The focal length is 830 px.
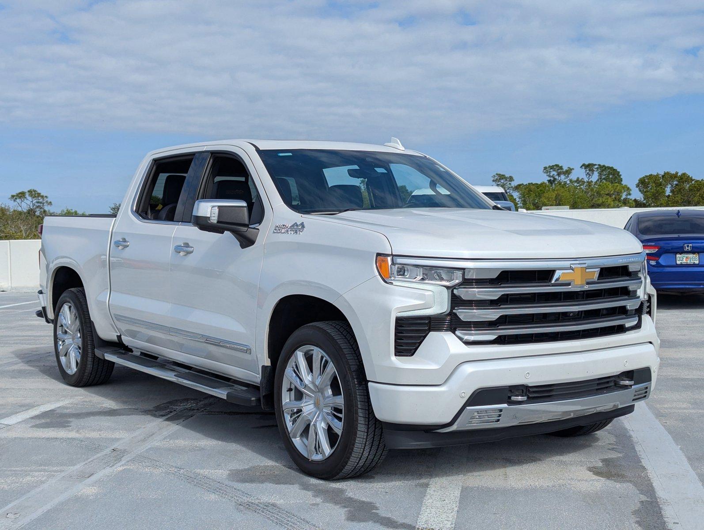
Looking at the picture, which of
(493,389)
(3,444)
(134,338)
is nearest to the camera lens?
(493,389)

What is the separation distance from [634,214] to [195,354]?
9.81m

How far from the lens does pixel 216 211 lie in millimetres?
4965

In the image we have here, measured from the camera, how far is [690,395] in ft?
21.8

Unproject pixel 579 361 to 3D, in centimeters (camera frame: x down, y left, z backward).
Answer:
(49, -116, -425)

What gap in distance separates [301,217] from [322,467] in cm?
142

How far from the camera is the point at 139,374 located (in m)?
8.09

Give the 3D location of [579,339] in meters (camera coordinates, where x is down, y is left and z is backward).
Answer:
(0.39, -1.19, -4.35)

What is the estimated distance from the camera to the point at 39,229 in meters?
7.77

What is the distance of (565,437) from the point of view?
545cm

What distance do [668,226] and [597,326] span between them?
30.9 feet

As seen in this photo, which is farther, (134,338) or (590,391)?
(134,338)

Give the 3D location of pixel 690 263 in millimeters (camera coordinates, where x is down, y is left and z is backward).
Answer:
(-29, -4914, -12078)

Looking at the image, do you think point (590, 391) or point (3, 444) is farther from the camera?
point (3, 444)

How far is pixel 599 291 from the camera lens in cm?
446

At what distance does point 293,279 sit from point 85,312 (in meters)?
3.16

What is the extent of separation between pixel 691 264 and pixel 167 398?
8.35m

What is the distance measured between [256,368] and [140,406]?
6.26ft

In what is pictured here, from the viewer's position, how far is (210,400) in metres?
6.75

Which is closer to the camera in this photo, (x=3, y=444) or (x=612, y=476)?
(x=612, y=476)

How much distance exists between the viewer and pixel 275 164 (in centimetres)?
547

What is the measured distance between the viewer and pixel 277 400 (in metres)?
4.90

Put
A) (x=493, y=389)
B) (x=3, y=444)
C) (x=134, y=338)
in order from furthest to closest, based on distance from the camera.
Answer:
(x=134, y=338), (x=3, y=444), (x=493, y=389)
